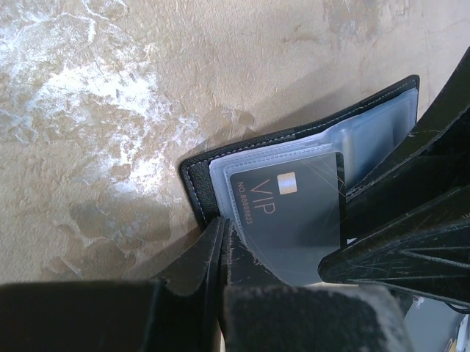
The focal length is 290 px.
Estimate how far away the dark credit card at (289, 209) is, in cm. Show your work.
Real size ~ 5.5 cm
Edges: (239, 219), (345, 198)
Apparent size = sqrt((345 - 239)**2 + (219 - 198)**2) = 108 px
Distance from the camera = focal length * real size / apparent size = 290 * 5.5 / 108 = 14.8 cm
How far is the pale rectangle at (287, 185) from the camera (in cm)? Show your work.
Real size ~ 1.0 cm
Edges: (285, 173), (289, 193)
Apparent size = sqrt((289 - 285)**2 + (193 - 173)**2) = 20 px
Distance from the camera = focal length * real size / apparent size = 290 * 1.0 / 20 = 14.5 cm
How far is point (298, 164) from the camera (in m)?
0.138
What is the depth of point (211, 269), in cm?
8.4
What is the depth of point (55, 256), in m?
0.107
